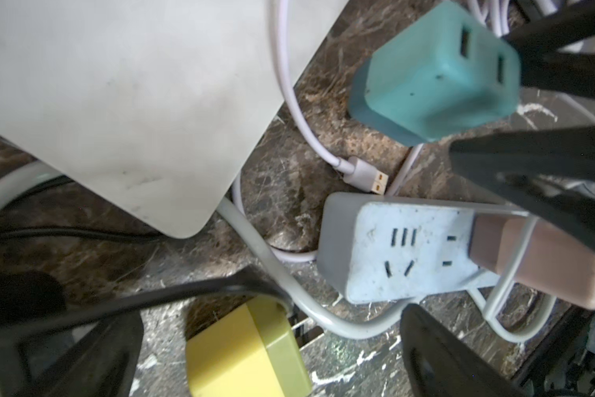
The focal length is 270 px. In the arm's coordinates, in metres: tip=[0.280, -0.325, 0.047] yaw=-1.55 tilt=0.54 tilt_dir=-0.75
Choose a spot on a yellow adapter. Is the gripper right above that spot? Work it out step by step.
Yellow adapter: pixel (244, 354)
Where the gripper would land: (239, 273)
Gap right in the picture: about -0.005 m
Gap up in the picture: about -0.019 m
Picture right, in the arm's axes = (cos(yaw), sin(yaw)) = (cos(-1.55), sin(-1.55)) = (0.021, -1.000)
Picture up, in the arm's axes = (-sin(yaw), cos(yaw)) = (1.000, 0.021)
Move = gap right * picture right + gap up * picture up = -0.005 * (0.021, -1.000) + (-0.019) * (1.000, 0.021) = (-0.019, 0.005) m
Goal = tip + move = (0.280, -0.325) + (-0.019, 0.005) = (0.261, -0.320) m
Distance to move = sqrt((-0.019)^2 + 0.005^2) = 0.01965 m
Lined up (within 0.02 m)? 0.01965 < 0.02, so yes
